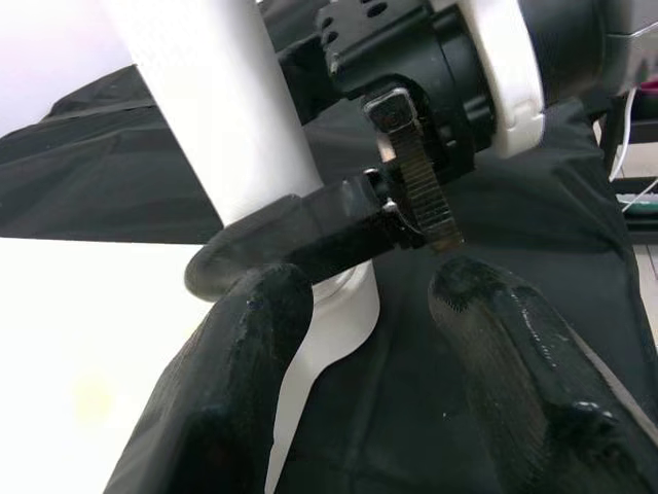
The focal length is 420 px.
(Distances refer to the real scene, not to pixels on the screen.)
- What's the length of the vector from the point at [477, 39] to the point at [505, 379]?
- 7.4 cm
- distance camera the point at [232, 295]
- 7.9 cm
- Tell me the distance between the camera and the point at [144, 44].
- 11.3 cm
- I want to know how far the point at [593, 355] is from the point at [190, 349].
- 6.2 cm
